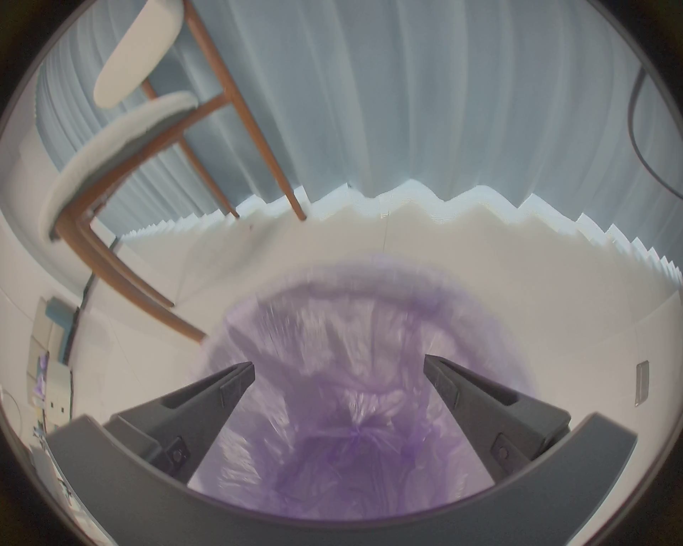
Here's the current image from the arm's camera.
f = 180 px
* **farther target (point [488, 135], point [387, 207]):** Point [387, 207]
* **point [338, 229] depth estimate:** 51 cm
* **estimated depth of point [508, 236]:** 36 cm
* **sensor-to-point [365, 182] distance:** 46 cm
